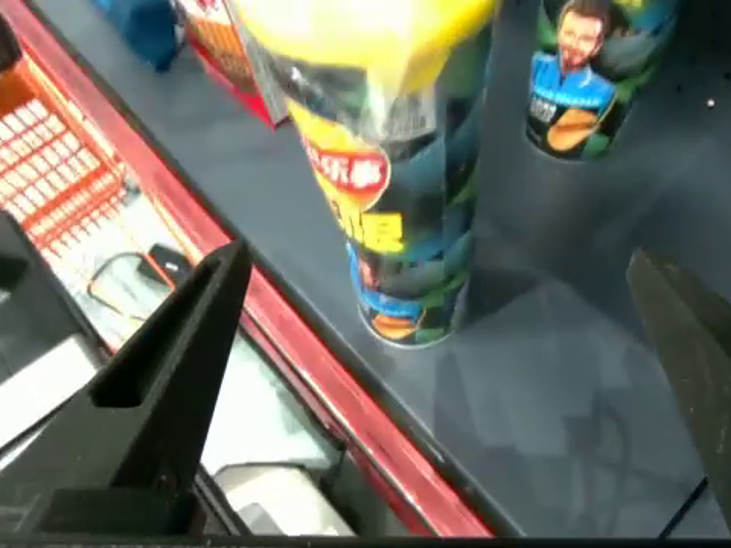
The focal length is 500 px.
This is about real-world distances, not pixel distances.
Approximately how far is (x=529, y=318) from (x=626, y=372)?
0.203 ft

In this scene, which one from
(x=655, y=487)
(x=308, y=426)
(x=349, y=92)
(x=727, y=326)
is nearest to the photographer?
(x=727, y=326)

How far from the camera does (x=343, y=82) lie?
0.13 m

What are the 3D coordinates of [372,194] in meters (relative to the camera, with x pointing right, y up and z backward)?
(0.003, 0.027, -0.166)

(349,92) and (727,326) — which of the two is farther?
(349,92)

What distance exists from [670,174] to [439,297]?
8.17 inches

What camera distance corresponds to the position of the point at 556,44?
27.7 centimetres

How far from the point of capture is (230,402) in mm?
1210

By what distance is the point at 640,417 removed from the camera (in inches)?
10.36

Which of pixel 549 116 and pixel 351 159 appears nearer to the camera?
pixel 351 159

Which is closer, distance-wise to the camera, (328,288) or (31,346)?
(328,288)

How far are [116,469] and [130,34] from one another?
440 mm

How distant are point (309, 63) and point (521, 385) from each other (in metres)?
0.22

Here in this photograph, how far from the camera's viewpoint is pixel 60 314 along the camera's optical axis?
474mm

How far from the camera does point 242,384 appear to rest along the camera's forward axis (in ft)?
4.03

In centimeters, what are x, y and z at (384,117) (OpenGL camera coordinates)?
(0.5, 4.3, -13.6)

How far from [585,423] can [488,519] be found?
74 millimetres

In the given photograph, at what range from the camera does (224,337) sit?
0.11m

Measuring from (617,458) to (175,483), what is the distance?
0.25 metres

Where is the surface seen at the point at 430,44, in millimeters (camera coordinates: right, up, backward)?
(15, 54, -116)

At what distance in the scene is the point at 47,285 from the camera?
49.0 centimetres

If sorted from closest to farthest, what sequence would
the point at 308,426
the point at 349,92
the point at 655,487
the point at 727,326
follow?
the point at 727,326, the point at 349,92, the point at 655,487, the point at 308,426

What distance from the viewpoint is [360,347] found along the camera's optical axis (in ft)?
0.99
